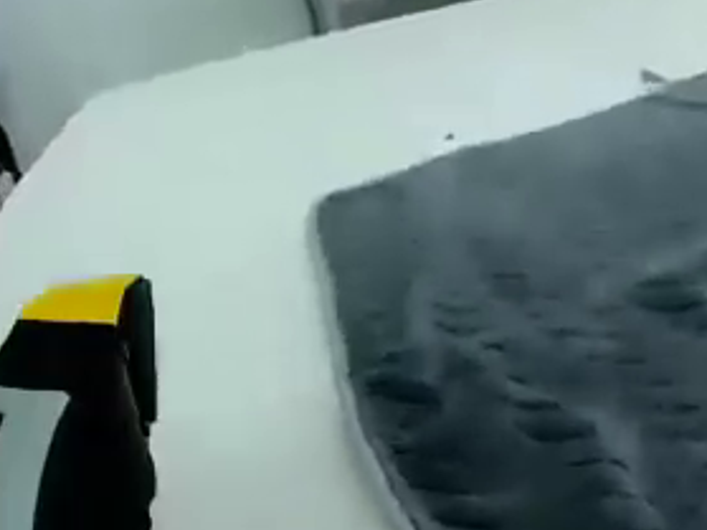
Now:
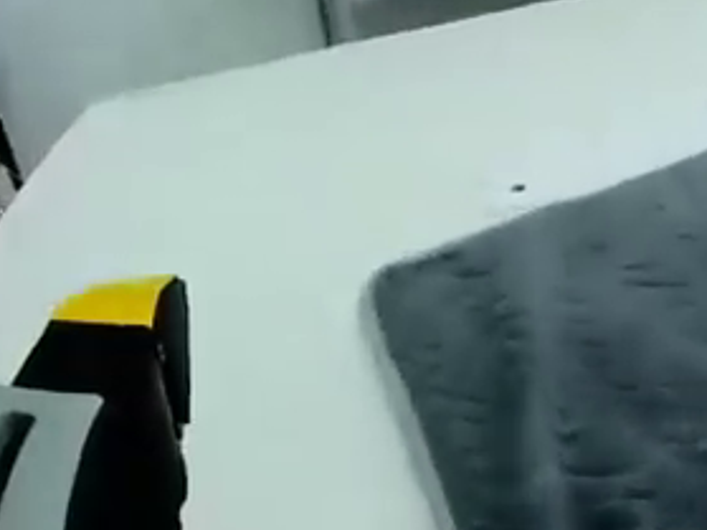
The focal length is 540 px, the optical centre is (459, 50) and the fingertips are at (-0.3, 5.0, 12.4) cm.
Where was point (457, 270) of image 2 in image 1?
[386, 194]
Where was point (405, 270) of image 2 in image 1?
[346, 195]
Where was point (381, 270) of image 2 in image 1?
[326, 195]
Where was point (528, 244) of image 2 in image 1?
[447, 175]
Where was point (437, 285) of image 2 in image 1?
[368, 206]
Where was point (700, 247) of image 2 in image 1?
[594, 176]
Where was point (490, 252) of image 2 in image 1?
[416, 184]
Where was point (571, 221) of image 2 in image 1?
[487, 159]
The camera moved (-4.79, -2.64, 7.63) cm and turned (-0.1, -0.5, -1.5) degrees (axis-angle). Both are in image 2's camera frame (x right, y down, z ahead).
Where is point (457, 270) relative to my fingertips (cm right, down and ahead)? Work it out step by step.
In image 1: (386, 194)
Lens distortion: too large to triangulate
Depth ≈ 28.7 cm
Right of the camera ≈ -0.1 cm
Down from the camera ≈ 12.4 cm
From the fingertips = (right, down, depth) - fingertips = (-0.1, 12.4, 28.7) - (-0.3, 5.0, 12.4) = (0.2, 7.4, 16.3) cm
Between the fingers? no
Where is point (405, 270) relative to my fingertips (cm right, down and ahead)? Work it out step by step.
In image 1: (346, 195)
Lens distortion: too large to triangulate
Depth ≈ 29.1 cm
Right of the camera ≈ -3.1 cm
Down from the camera ≈ 12.7 cm
From the fingertips = (right, down, depth) - fingertips = (-3.1, 12.7, 29.1) - (-0.3, 5.0, 12.4) = (-2.8, 7.7, 16.7) cm
Between the fingers? no
